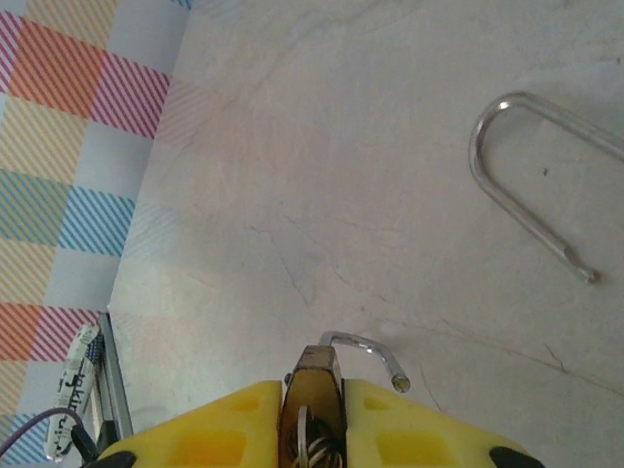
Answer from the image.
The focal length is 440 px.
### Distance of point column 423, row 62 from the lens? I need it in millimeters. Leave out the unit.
170

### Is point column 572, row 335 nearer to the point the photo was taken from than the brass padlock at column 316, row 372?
no

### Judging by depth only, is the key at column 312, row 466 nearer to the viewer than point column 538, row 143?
yes

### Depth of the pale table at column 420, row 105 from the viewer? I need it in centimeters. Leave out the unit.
16.7

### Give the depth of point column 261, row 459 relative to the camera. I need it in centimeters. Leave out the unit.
6.1

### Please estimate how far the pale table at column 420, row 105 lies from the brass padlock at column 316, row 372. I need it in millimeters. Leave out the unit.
119

